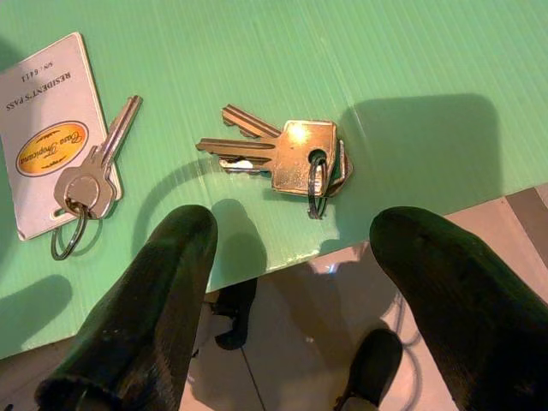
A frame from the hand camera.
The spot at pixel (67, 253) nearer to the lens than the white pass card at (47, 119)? yes
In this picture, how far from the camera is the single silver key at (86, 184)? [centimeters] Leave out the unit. 14.0
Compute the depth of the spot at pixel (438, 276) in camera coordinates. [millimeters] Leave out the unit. 71
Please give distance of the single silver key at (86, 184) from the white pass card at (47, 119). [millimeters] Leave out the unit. 41
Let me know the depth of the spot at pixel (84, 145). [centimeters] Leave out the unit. 14.7
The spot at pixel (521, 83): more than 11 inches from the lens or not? no
